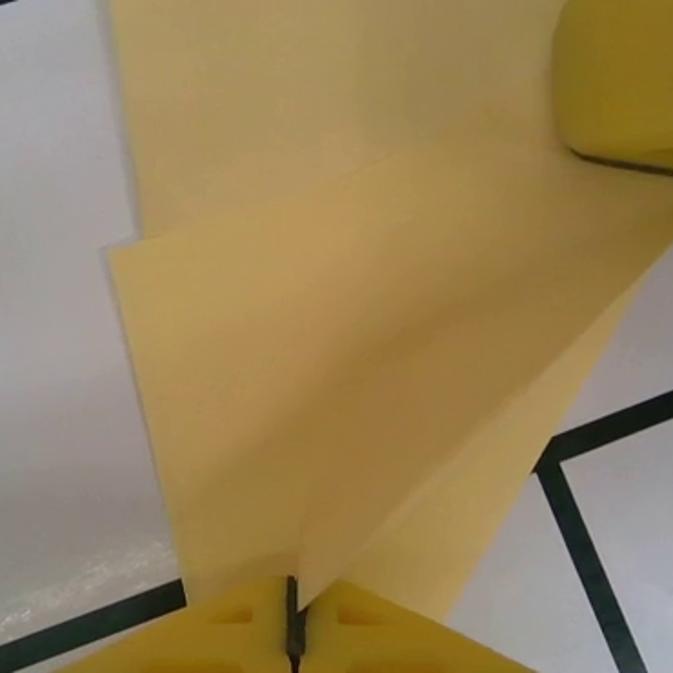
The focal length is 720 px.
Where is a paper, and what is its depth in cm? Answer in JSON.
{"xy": [375, 290], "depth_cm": 11.1}
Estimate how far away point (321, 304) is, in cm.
11.0
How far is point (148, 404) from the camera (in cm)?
10.6
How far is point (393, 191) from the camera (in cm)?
11.4
